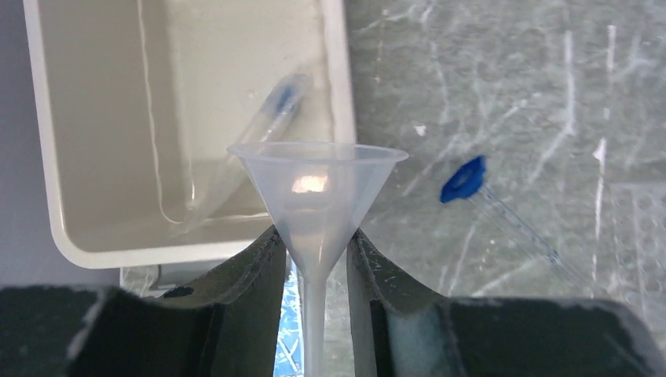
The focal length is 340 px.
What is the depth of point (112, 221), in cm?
26.8
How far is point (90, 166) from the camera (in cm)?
25.4
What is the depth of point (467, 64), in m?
0.341
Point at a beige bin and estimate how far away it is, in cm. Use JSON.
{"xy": [158, 71], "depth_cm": 34.4}
